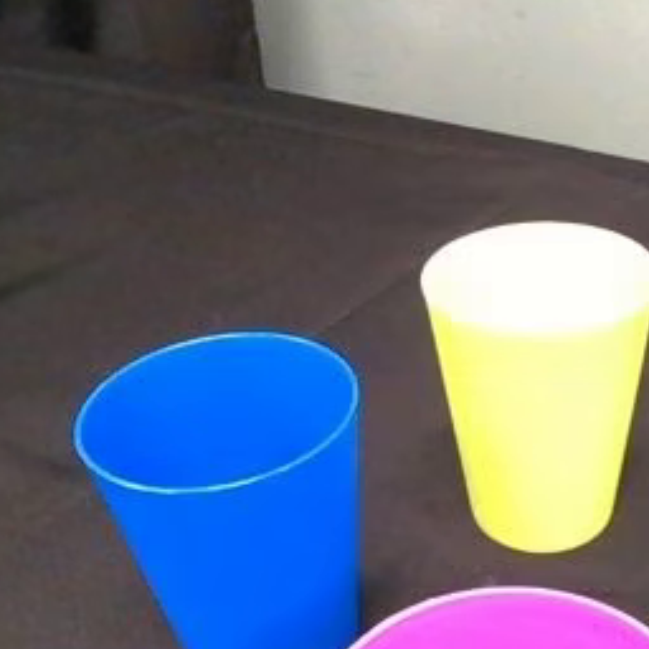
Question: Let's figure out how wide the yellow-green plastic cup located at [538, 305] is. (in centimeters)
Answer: Approximately 5.5 cm.

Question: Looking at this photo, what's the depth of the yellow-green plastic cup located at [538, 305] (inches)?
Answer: About 11.7 in.

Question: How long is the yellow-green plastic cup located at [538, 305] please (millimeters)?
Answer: Best guess, 93 mm.

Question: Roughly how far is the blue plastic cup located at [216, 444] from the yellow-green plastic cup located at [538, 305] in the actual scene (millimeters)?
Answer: Roughly 103 mm in a straight line.

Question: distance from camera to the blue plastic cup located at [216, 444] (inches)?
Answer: It's roughly 10.4 in from the lens.

